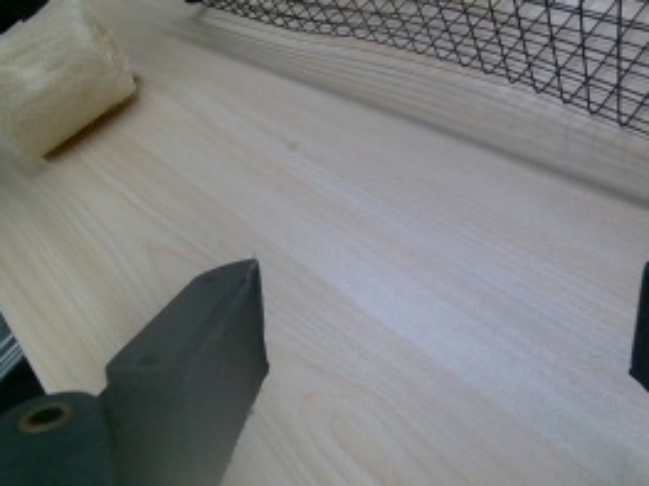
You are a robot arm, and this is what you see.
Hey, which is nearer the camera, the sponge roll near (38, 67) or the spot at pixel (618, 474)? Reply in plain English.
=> From the camera's viewpoint, the closer of the sponge roll near (38, 67) and the spot at pixel (618, 474) is the spot at pixel (618, 474).
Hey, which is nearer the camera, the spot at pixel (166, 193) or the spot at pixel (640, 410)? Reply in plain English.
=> From the camera's viewpoint, the closer of the spot at pixel (166, 193) and the spot at pixel (640, 410) is the spot at pixel (640, 410).
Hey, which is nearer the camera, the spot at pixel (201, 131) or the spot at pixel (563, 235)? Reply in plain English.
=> From the camera's viewpoint, the closer of the spot at pixel (201, 131) and the spot at pixel (563, 235) is the spot at pixel (563, 235).
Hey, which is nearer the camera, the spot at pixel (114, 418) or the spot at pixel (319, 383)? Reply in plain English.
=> From the camera's viewpoint, the closer of the spot at pixel (114, 418) and the spot at pixel (319, 383) is the spot at pixel (114, 418).
